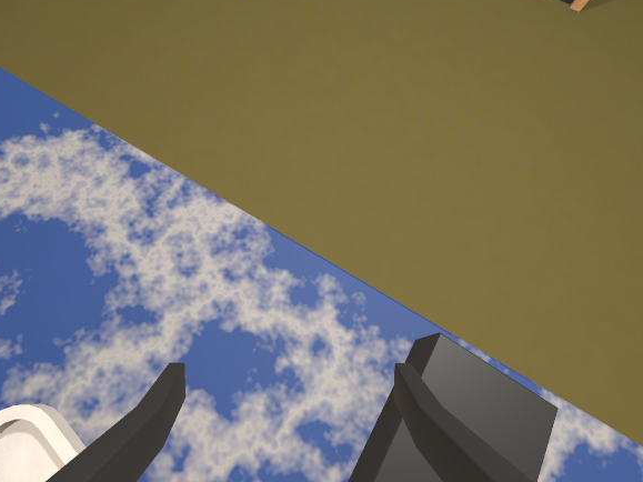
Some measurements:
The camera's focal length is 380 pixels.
### Euclidean distance, fingertips → pixel (x=509, y=438)?
approx 16.1 centimetres

### How far is pixel (x=142, y=227) displaced sideways from the gripper fingers?
Roughly 11.6 centimetres to the left.

### How far forward is pixel (x=142, y=227), measured from the fingertips along where the gripper points?
Pixel (x=142, y=227) is 16.1 centimetres ahead.

### For the hand to aim right at pixel (x=142, y=227), up or down according to its camera?
Up, in the camera frame.

